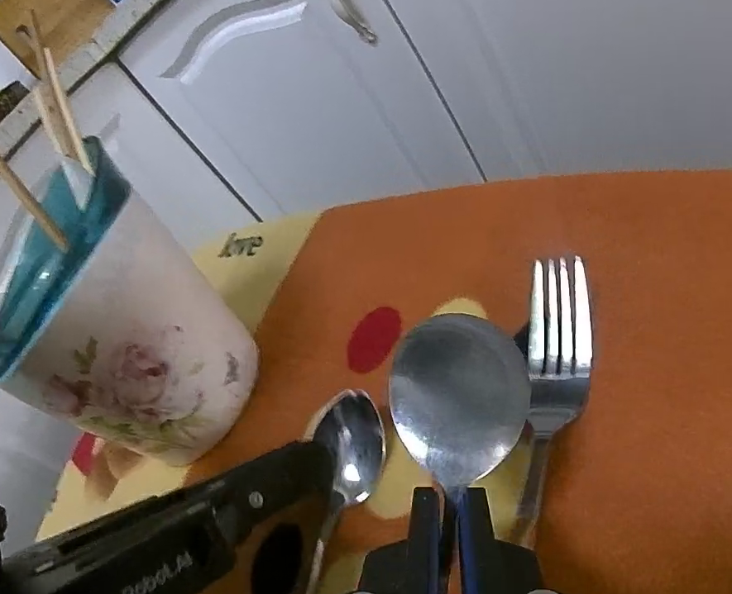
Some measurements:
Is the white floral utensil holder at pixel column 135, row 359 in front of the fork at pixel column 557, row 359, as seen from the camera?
No
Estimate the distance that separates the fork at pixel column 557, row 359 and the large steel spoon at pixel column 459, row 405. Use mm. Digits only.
52
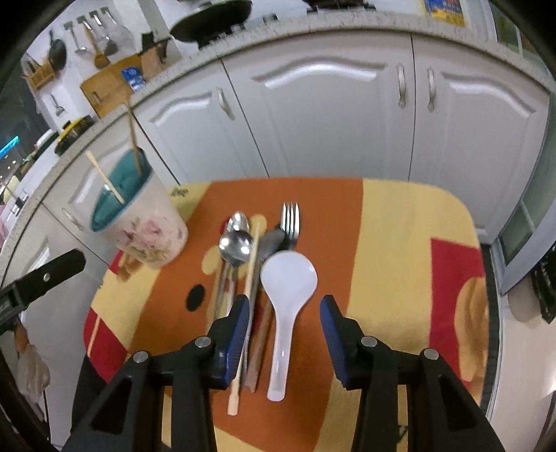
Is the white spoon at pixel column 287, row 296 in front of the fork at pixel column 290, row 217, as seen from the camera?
Yes
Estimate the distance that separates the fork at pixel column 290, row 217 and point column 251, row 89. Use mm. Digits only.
419
